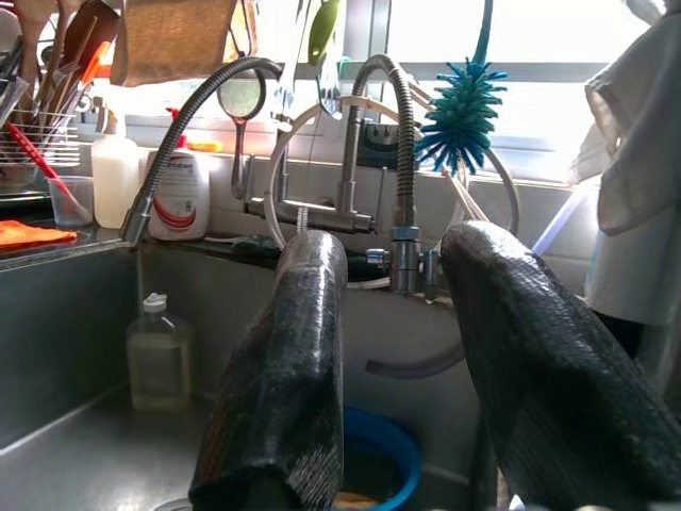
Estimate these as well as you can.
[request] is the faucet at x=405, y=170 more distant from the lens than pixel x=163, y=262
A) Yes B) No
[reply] B)
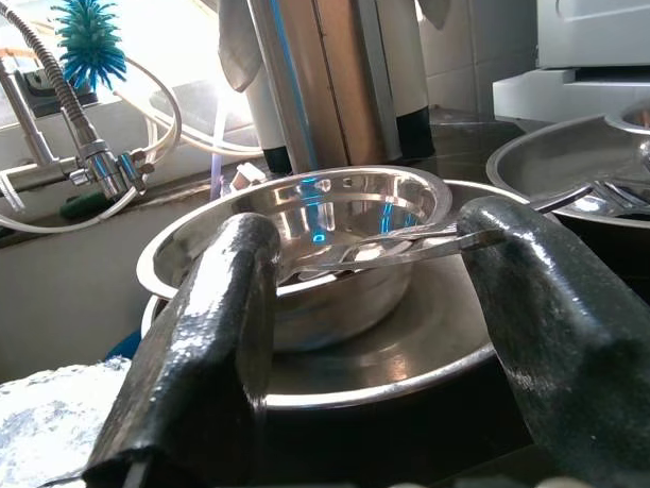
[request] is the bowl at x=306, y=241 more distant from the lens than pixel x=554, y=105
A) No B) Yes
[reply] A)
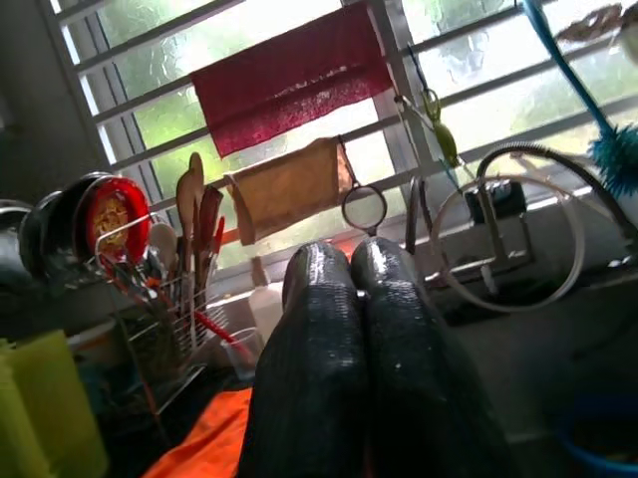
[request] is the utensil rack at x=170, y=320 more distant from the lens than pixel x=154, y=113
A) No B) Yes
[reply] A)
